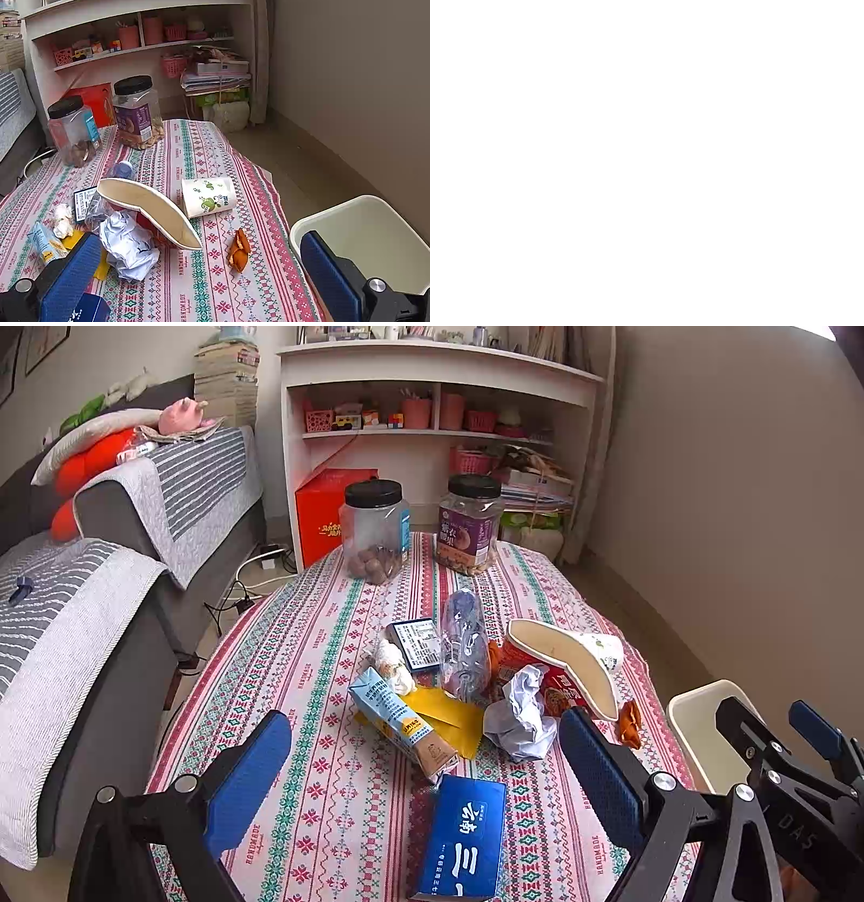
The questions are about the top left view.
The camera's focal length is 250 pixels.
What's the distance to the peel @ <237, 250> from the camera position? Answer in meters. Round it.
0.33
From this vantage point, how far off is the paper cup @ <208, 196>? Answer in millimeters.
378
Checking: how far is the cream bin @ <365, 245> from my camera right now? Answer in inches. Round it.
16
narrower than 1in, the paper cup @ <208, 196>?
No.
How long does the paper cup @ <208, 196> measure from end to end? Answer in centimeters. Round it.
8
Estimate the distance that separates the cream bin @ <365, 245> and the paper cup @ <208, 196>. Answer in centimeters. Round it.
36
